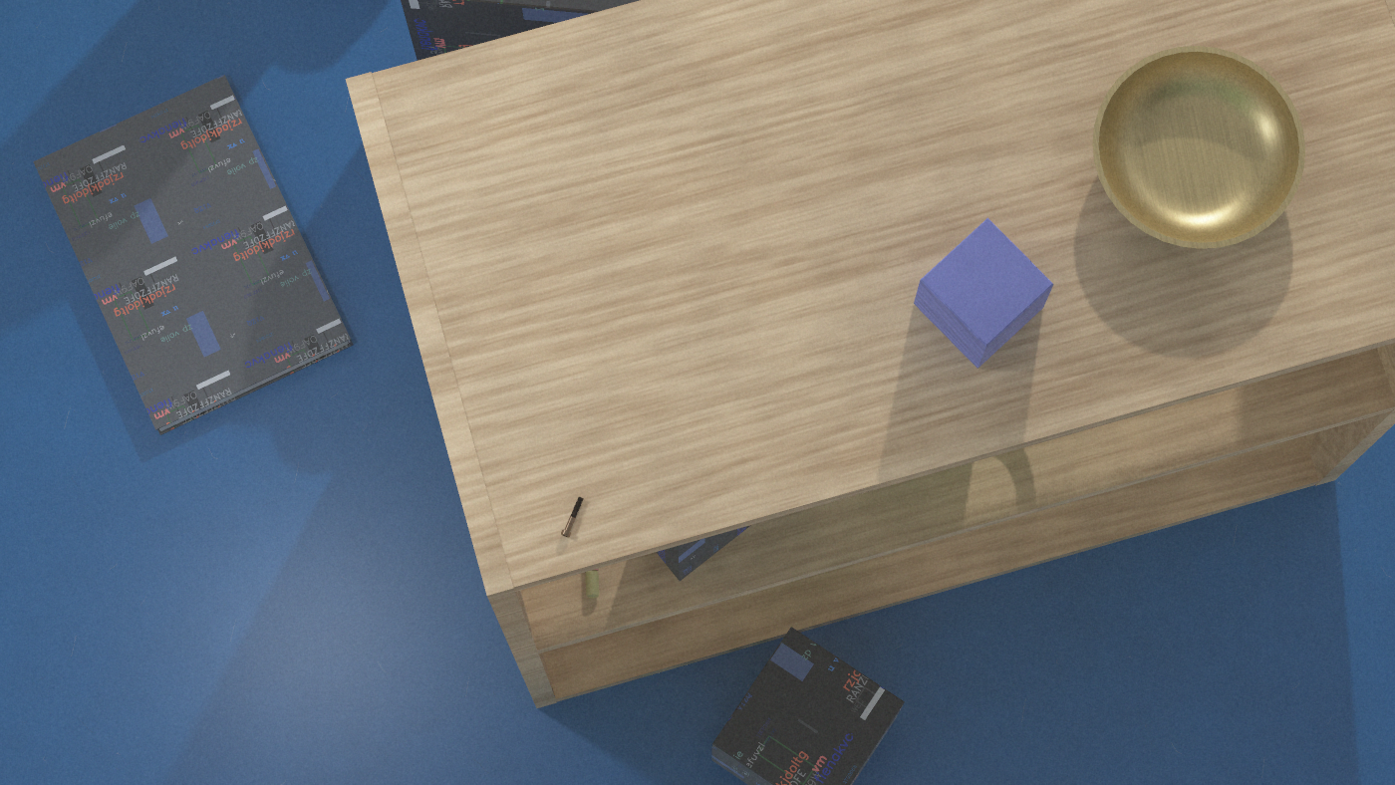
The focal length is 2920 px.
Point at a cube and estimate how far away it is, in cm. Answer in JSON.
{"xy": [982, 293], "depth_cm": 138.3}
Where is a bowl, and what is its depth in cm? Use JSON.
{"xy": [1199, 146], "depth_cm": 144.2}
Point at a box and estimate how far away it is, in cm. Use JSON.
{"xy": [805, 719], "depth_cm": 172.4}
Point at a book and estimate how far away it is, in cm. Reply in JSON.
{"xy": [192, 254], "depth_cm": 186.8}
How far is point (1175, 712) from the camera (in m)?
1.816
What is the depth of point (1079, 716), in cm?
181.6
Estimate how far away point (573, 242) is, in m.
1.435
